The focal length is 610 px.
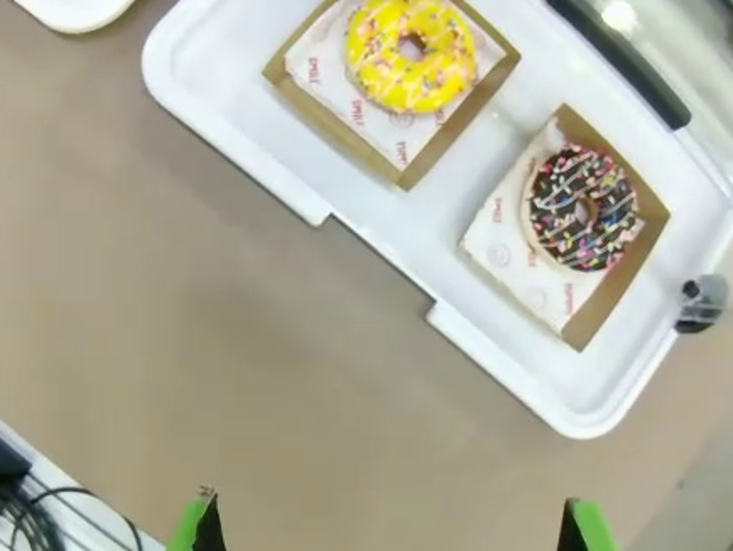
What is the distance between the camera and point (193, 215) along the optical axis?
41.6 cm

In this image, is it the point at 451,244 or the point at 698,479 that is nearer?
the point at 451,244

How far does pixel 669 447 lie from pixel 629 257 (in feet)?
0.615

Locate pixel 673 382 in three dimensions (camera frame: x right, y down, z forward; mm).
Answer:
(273, 90, 492)

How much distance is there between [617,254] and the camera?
0.438m

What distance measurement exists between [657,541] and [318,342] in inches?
63.19

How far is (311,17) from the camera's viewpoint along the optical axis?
0.399m

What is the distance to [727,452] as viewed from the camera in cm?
158.7

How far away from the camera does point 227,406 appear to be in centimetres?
42.2

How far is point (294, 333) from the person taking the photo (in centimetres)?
43.1

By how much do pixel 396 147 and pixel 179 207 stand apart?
15.9 cm

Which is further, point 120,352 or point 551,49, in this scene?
point 551,49

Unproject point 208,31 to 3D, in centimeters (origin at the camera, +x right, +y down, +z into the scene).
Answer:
(-11.0, -17.5, 40.3)

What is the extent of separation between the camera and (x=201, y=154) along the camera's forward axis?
0.417 meters

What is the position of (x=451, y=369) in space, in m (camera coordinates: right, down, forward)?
(0.064, 0.070, 0.453)

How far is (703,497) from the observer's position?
1575mm

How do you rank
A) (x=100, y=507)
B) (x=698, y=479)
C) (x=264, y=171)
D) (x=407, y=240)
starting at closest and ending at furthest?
(x=264, y=171) < (x=407, y=240) < (x=100, y=507) < (x=698, y=479)

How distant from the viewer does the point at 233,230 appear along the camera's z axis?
42.2 cm

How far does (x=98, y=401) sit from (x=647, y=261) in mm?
433

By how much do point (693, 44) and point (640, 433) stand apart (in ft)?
1.119

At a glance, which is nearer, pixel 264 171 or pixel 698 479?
pixel 264 171

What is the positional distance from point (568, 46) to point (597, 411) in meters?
0.295

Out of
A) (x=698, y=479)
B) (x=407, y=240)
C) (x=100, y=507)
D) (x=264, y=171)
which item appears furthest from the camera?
(x=698, y=479)
